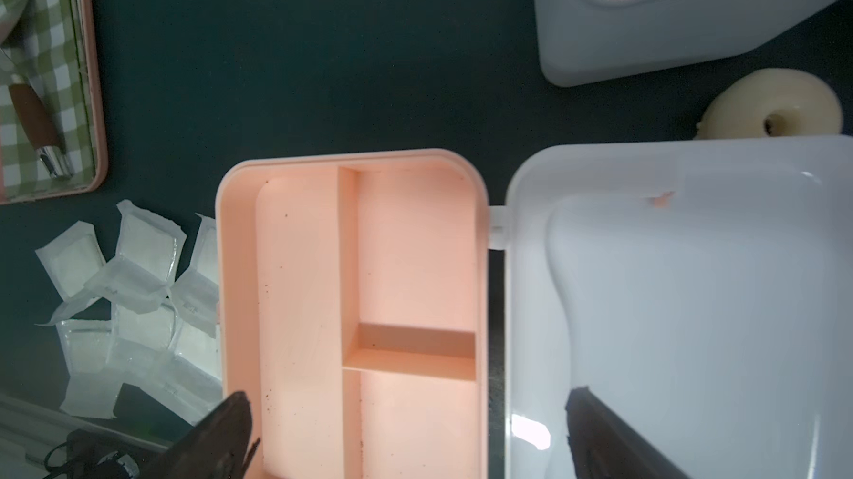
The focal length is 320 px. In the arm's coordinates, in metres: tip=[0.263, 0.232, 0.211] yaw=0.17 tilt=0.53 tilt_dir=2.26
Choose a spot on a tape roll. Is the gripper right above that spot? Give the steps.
Tape roll: at (778, 102)
Where the gripper would land: (449, 321)
Error right in the image ~ 0.201 m
Error up in the image ~ 0.129 m
Image right, in the arm's axes = (cos(yaw), sin(yaw)) = (cos(0.17), sin(0.17)) = (0.986, 0.169)
Image up, in the arm's axes = (-sin(yaw), cos(yaw)) = (-0.169, 0.986)
Move = error right * image right + error up * image up = 0.201 * (0.986, 0.169) + 0.129 * (-0.169, 0.986) = (0.176, 0.161) m
New position = tip + move = (0.263, 0.232) + (0.176, 0.161) = (0.439, 0.393) m
Length of the move = sqrt(0.176**2 + 0.161**2) = 0.239 m
Lined up (within 0.02 m)? 0.239 >= 0.02, so no
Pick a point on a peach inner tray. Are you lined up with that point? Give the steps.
Peach inner tray: at (352, 238)
Where the gripper would land: (449, 321)
Error right in the image ~ -0.060 m
Error up in the image ~ 0.046 m
Image right, in the arm's axes = (cos(yaw), sin(yaw)) = (cos(0.17), sin(0.17)) = (0.986, 0.169)
Image up, in the arm's axes = (-sin(yaw), cos(yaw)) = (-0.169, 0.986)
Move = error right * image right + error up * image up = -0.060 * (0.986, 0.169) + 0.046 * (-0.169, 0.986) = (-0.067, 0.035) m
New position = tip + move = (0.263, 0.232) + (-0.067, 0.035) = (0.196, 0.267) m
Length of the move = sqrt((-0.067)**2 + 0.035**2) = 0.076 m
Lined up (within 0.02 m)? 0.076 >= 0.02, so no
